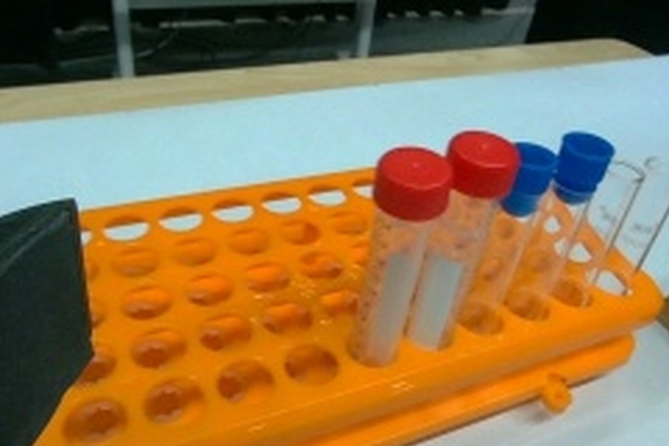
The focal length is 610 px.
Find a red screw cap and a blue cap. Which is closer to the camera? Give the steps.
Red screw cap: at (413, 177), depth ≈ 15.6 cm
Blue cap: at (586, 151), depth ≈ 19.7 cm
Depths: 15.6 < 19.7
Closer: red screw cap
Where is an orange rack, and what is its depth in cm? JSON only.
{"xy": [221, 405], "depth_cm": 18.5}
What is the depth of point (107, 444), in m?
0.173
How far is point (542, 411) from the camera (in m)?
0.253
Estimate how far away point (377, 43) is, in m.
2.333
